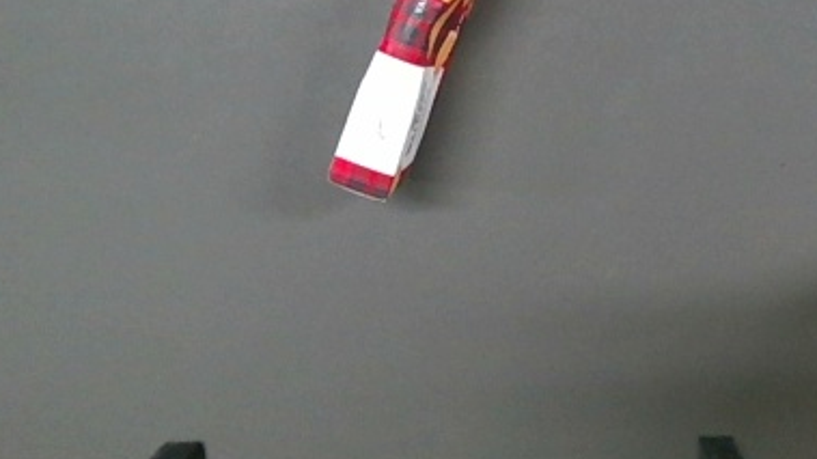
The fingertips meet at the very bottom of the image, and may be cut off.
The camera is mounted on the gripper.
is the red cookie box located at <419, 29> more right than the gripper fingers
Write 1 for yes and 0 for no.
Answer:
0
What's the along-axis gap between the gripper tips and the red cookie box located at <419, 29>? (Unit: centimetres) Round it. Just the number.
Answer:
37
